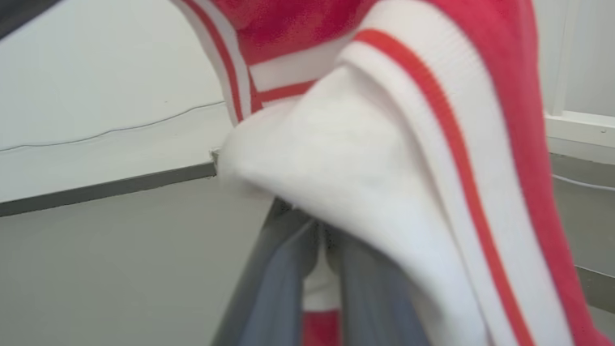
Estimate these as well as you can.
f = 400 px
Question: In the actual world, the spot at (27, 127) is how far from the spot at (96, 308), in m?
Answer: My estimate is 0.476 metres.

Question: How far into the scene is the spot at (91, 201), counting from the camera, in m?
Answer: Roughly 1.065 metres from the viewpoint.

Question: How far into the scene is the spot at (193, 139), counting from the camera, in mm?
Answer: I'd estimate 1070 millimetres.

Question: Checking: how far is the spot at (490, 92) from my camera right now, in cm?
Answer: 8.3 centimetres from the camera.

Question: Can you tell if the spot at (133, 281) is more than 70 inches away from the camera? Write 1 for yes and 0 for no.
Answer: 0

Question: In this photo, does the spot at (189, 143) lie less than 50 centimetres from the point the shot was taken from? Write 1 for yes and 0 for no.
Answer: 0

